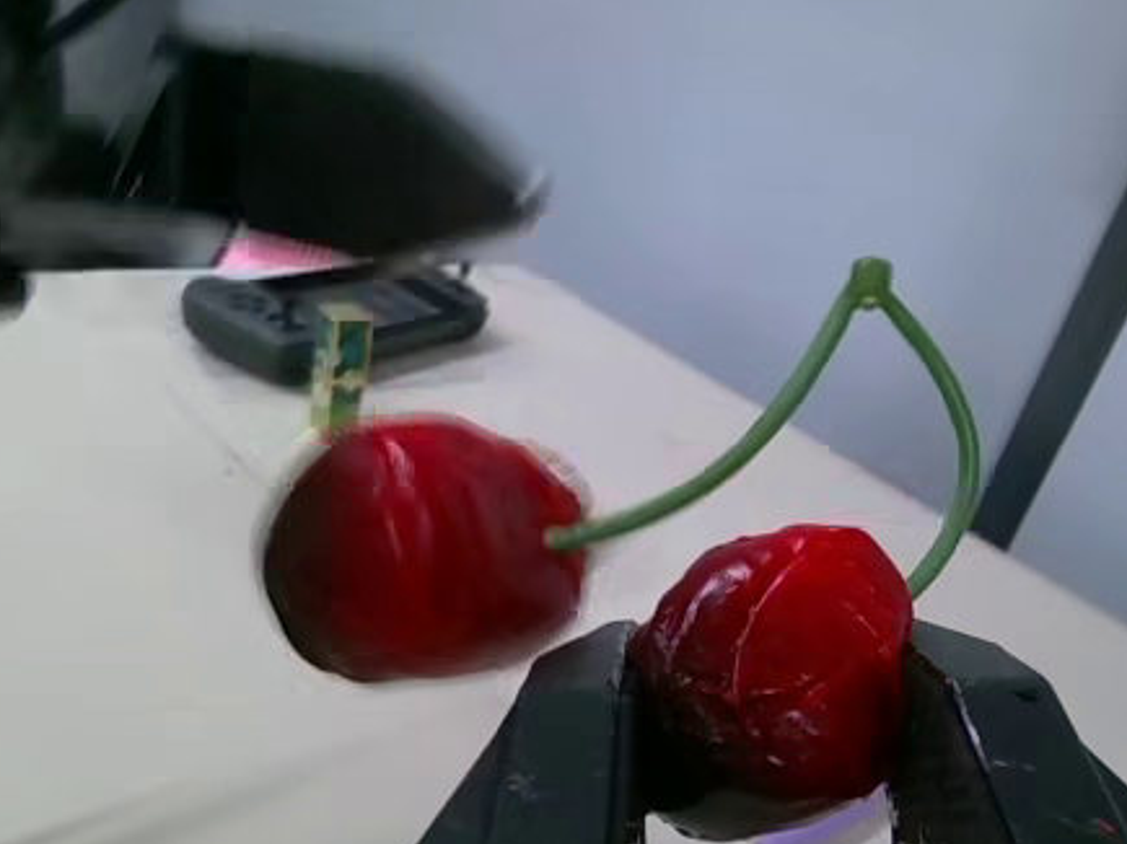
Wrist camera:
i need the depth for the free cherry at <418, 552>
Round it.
3 in
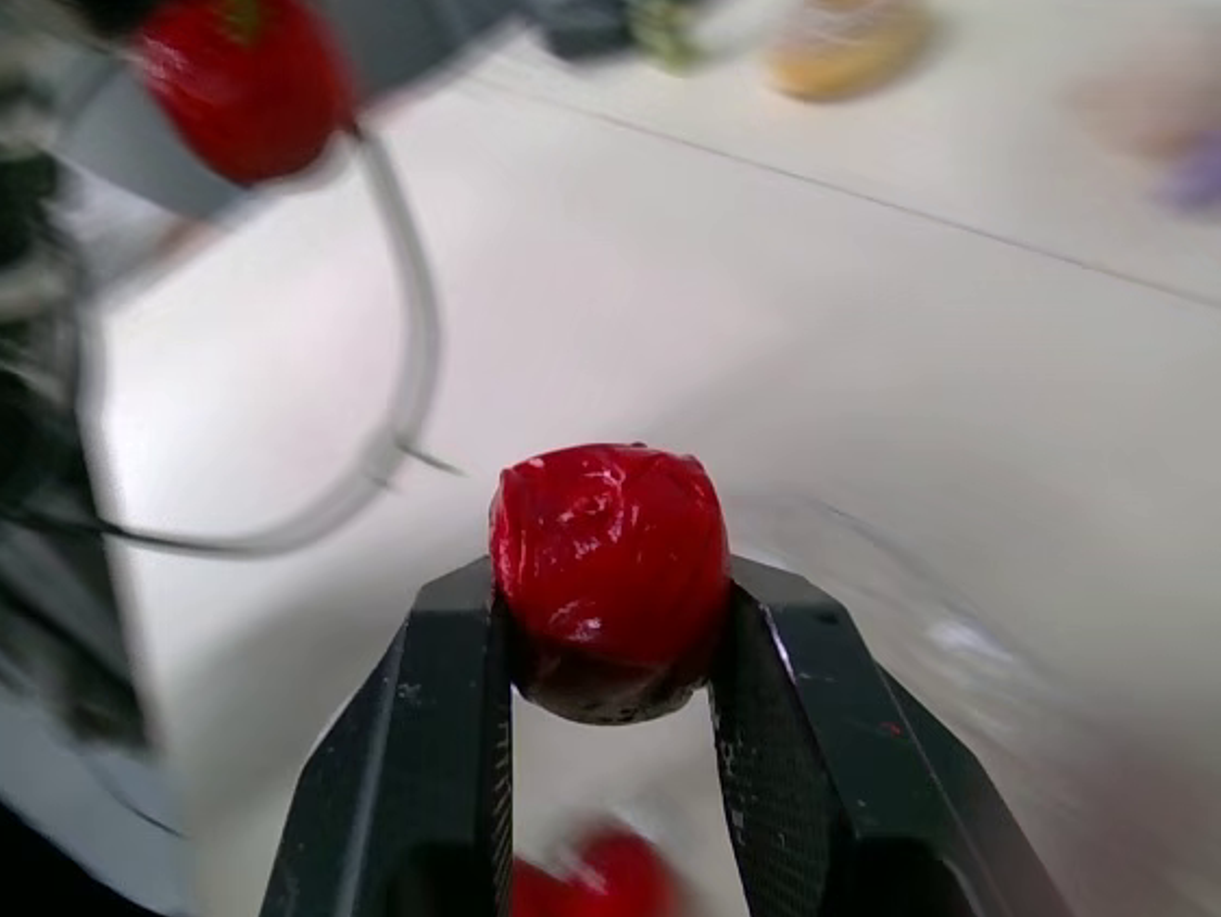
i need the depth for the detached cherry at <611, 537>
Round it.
3 in
